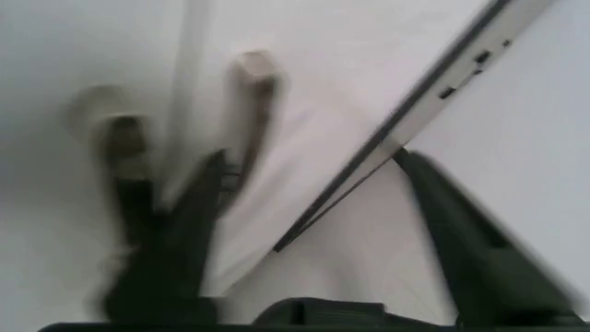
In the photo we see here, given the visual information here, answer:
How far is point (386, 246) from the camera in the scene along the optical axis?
105.3 centimetres

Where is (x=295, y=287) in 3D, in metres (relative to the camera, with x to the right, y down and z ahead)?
(0.008, 0.321, 0.814)

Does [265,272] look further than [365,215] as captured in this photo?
No

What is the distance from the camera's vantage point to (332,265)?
90.5cm

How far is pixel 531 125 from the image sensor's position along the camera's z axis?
39.05 inches

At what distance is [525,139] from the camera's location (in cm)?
101.7

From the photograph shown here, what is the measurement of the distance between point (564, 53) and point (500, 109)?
0.734 feet

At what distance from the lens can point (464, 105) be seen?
109.7cm

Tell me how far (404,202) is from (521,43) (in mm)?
674

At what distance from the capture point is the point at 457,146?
3.818 ft

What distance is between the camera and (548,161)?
99.5 cm

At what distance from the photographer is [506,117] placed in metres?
1.027

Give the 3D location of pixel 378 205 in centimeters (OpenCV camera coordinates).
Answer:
(33.3, 13.6, 115.3)

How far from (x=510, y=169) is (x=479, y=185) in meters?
0.125

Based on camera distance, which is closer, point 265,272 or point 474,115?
point 265,272

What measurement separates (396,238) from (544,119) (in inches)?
24.77
